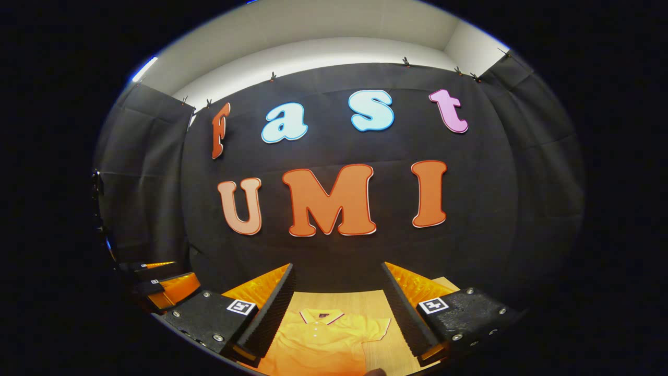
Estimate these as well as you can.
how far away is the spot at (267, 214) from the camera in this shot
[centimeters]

64.3 cm

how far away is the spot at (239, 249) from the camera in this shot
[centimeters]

67.8 cm

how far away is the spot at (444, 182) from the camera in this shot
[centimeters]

56.9 cm

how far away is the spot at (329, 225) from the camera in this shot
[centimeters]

61.7 cm

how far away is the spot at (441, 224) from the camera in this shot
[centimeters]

58.3 cm

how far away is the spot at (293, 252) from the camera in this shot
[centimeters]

65.2 cm

